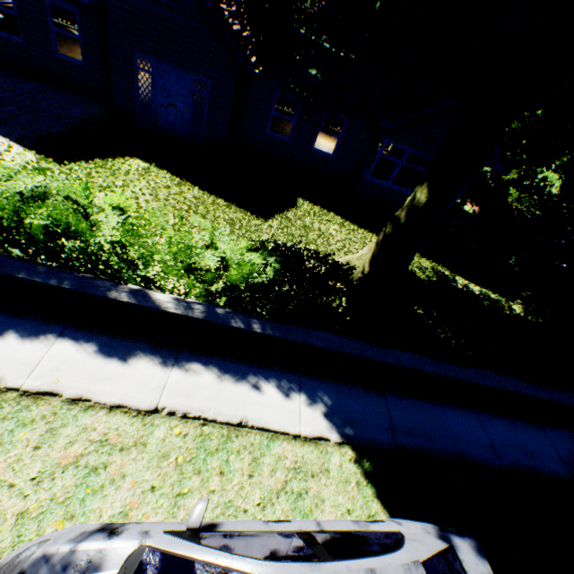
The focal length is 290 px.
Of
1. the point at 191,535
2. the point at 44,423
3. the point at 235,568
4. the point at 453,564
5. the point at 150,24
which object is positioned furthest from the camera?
the point at 150,24

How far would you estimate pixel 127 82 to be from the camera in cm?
1002

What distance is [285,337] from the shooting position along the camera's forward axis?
5023 millimetres

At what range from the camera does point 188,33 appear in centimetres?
909

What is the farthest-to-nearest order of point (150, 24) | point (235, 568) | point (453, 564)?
point (150, 24) > point (453, 564) > point (235, 568)

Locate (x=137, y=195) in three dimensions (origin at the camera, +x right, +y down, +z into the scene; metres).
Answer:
(-4.06, -2.48, 7.80)

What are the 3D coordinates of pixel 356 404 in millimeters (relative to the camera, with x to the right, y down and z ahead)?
(1292, 2176, 5336)

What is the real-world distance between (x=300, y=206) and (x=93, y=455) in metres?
9.00

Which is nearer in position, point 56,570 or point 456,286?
point 56,570

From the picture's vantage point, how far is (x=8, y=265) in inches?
167

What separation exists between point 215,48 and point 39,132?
5956 millimetres

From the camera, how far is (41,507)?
3156 millimetres

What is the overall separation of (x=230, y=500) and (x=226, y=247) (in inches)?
141

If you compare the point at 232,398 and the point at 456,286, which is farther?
the point at 456,286

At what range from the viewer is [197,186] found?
9.02 meters

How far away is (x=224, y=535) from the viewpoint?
8.61ft

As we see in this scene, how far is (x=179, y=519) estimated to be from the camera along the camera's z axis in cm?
344

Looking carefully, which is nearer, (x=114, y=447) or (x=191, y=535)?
(x=191, y=535)

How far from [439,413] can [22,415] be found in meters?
6.85

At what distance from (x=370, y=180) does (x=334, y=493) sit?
11.2 metres

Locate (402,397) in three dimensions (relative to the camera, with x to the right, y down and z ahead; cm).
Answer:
(232, 223, 577)

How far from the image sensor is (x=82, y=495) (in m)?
3.32

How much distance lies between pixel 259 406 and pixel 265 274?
2.17m
